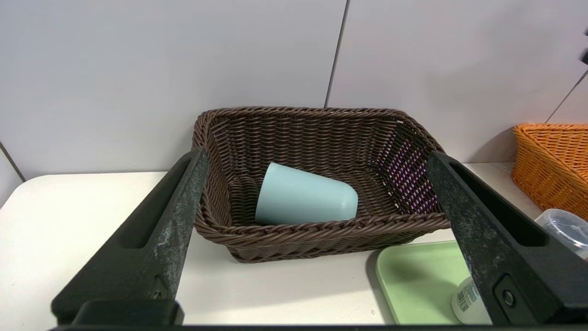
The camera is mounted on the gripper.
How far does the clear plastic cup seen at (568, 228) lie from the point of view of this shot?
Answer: 8.6 in
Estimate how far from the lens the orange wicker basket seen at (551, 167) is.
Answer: 16.7 in
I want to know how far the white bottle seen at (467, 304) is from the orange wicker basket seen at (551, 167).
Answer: 10.8 in
